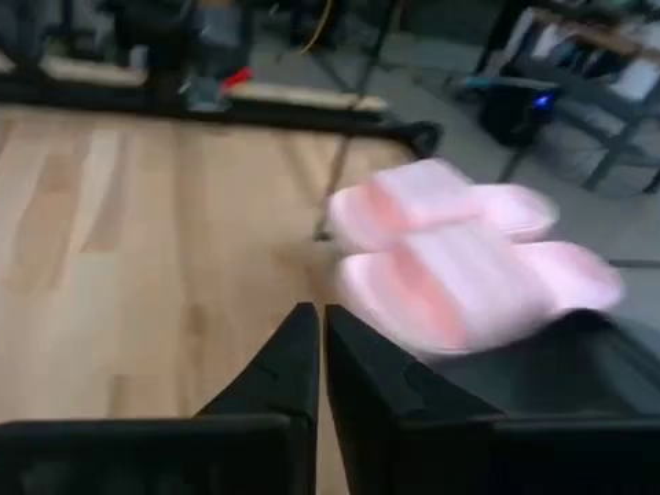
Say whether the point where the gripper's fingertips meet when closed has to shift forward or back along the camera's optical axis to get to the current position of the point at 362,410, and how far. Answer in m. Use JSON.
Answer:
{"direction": "back", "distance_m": 0.034}

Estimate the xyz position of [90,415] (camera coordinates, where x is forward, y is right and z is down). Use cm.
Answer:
(26.2, -14.7, 10.4)

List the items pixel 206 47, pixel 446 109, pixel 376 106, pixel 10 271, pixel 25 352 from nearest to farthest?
pixel 25 352, pixel 10 271, pixel 206 47, pixel 376 106, pixel 446 109

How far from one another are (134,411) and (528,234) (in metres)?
0.379

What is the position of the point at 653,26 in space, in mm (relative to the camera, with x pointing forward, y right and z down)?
(2988, 2021, -1385)

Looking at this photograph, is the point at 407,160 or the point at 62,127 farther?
the point at 407,160

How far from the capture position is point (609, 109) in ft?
10.000

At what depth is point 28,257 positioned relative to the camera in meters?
0.342

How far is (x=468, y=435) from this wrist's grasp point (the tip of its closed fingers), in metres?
0.067

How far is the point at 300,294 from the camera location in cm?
39.6

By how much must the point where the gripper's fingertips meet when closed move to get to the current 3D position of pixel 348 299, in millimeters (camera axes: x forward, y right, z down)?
(211, 12, 18)

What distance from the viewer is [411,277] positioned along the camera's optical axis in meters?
0.332

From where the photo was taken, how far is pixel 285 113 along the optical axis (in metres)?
0.671

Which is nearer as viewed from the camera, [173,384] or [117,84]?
[173,384]

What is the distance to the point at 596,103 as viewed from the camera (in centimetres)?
310.1

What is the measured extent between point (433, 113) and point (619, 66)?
48.07 inches

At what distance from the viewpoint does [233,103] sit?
2.097 ft

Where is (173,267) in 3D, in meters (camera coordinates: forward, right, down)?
(0.379, -0.136, 0.017)

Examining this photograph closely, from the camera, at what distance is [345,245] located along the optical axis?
367 mm

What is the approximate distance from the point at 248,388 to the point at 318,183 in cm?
50.6

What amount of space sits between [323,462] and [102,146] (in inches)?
16.63

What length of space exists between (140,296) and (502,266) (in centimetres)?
27.1

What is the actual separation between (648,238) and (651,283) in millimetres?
491

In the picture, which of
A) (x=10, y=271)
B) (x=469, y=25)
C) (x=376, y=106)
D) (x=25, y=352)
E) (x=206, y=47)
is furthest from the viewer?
(x=469, y=25)

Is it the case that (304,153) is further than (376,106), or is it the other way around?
(376,106)

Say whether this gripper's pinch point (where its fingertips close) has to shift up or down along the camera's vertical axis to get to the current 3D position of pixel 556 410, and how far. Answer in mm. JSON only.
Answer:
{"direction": "down", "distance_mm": 76}

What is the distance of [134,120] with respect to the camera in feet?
1.863
